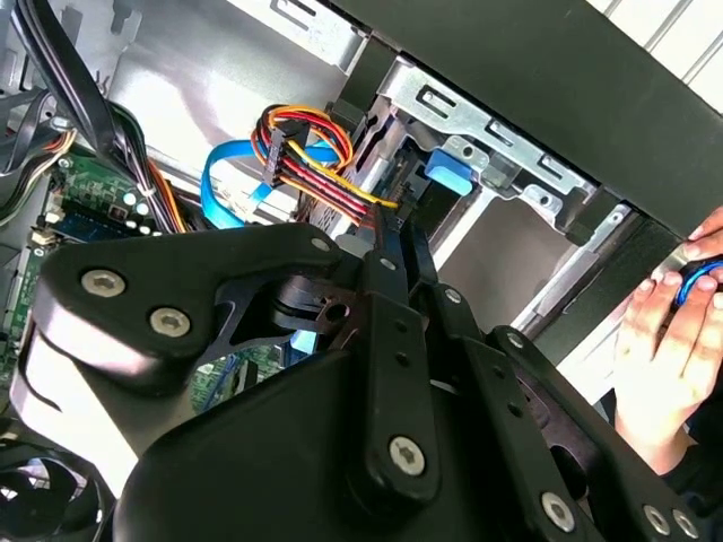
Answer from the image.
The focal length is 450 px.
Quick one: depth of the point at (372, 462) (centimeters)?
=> Around 6 centimeters.
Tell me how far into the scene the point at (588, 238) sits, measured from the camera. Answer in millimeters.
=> Around 158 millimeters.
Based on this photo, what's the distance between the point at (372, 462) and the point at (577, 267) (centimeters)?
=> Around 13 centimeters.
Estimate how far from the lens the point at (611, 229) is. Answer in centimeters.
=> Around 16 centimeters.
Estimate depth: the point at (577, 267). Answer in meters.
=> Around 0.17 meters.
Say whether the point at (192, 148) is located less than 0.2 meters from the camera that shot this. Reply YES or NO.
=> NO.
